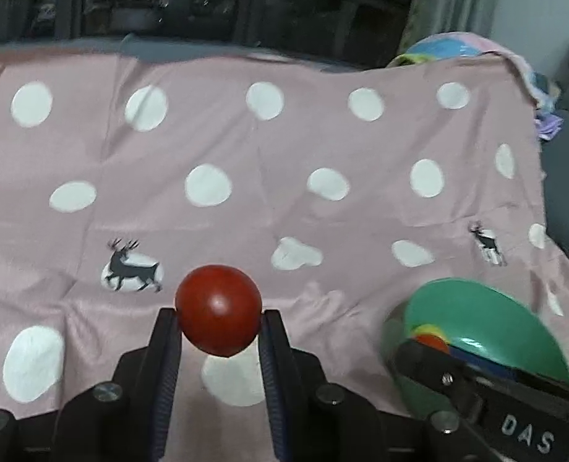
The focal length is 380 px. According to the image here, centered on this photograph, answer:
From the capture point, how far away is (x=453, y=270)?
0.54 metres

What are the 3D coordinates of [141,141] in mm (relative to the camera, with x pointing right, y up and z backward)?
(-219, 141, -548)

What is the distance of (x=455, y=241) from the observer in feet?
2.02

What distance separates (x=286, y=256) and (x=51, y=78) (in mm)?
450

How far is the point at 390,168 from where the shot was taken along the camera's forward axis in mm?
661

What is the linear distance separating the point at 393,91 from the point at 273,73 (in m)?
0.24

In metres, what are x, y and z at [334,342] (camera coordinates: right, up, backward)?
(0.050, -0.105, -0.349)

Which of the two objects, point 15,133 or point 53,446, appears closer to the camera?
point 53,446

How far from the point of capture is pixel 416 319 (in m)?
0.38

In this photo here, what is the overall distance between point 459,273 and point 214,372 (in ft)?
1.31

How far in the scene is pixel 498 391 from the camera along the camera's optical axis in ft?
0.35

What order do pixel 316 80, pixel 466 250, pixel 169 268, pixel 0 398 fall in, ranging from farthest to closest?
pixel 316 80 > pixel 466 250 > pixel 169 268 > pixel 0 398

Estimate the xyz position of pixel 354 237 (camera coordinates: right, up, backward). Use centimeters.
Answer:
(10.2, -1.0, -54.6)

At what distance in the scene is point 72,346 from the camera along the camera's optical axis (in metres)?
0.28

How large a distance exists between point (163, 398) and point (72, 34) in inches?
46.94

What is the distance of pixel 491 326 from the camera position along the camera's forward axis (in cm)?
38.9

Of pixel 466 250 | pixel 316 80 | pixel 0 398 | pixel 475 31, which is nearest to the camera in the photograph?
pixel 0 398

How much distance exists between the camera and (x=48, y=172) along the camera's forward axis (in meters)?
0.49

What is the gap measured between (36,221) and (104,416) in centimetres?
45.4

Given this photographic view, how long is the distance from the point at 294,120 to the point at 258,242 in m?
0.26

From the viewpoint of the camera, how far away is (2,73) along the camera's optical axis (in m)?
0.44

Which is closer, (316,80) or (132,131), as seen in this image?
(132,131)

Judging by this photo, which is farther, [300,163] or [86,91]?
[300,163]
